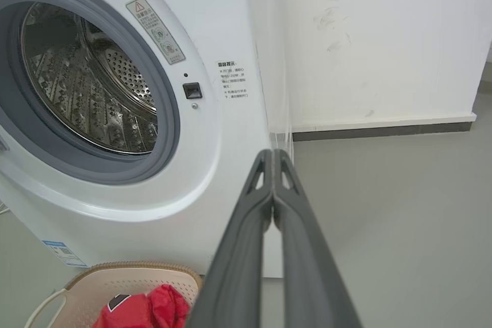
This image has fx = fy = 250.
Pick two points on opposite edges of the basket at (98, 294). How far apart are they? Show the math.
Actual span ≈ 29.2 cm
Edge pixels: (36, 309), (196, 273)
Apparent span = √((196 − 36)² + (309 − 273)²) = 164 px
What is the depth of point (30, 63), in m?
0.456
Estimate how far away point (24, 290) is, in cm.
64.4
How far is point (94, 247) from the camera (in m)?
0.576
